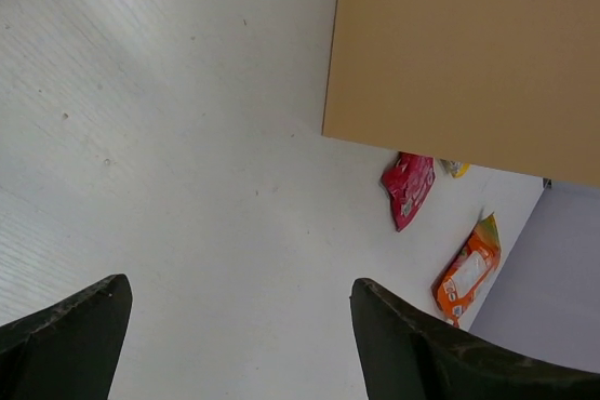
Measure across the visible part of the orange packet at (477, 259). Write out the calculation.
Physical size ≈ 15.6 cm
Edges: (443, 311), (497, 230)
Size in the image = √((497 - 443)² + (311 - 230)²) = 97 px
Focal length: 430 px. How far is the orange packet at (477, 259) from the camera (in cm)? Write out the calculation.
Distance from the camera = focal length · physical size / size in the image = 430 · 15.6 / 97 = 69.2 cm
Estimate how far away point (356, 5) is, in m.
0.32
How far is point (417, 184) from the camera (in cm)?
48.0
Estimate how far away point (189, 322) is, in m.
0.33
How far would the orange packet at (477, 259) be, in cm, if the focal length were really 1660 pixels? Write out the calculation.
Distance from the camera = focal length · physical size / size in the image = 1660 · 15.6 / 97 = 267.0 cm
